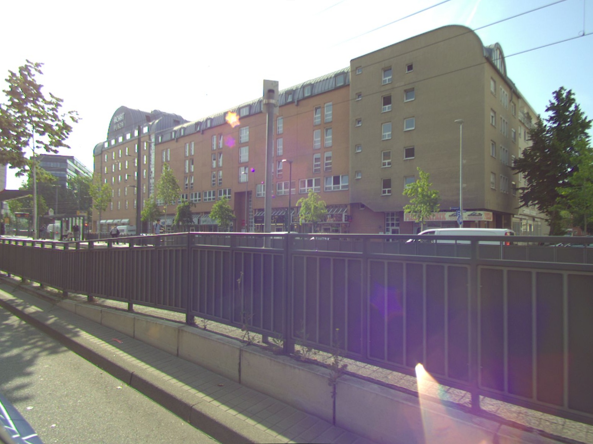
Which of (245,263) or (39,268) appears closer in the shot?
(39,268)

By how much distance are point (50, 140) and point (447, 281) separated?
11.8 meters

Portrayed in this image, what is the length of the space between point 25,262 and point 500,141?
122ft

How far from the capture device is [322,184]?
4253cm

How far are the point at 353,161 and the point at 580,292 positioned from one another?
102 ft

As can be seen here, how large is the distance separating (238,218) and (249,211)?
2036 mm

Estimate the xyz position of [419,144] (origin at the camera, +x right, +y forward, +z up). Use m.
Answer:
(11.33, 34.25, 6.95)

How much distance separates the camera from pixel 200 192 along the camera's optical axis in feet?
194

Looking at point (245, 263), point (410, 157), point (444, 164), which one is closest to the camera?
point (245, 263)

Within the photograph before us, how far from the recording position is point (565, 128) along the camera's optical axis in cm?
3227

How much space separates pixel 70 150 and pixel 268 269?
7.89 metres

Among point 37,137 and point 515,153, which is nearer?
point 37,137

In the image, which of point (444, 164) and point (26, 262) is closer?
point (26, 262)

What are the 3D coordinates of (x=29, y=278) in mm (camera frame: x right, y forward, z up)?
(-5742, 7896, -1172)

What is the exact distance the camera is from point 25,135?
1003cm

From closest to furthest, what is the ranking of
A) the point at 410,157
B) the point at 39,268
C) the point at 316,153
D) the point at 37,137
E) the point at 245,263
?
the point at 39,268 → the point at 37,137 → the point at 245,263 → the point at 410,157 → the point at 316,153

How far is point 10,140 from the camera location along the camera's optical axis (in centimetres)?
984

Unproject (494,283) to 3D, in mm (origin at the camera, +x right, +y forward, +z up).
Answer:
(5275, 9936, -1605)

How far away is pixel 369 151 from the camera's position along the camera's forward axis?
124 feet

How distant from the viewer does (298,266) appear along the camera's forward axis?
14.3m

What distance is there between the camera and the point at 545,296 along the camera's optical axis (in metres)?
8.97

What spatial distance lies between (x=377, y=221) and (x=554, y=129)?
1717 centimetres

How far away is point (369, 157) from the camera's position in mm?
37704
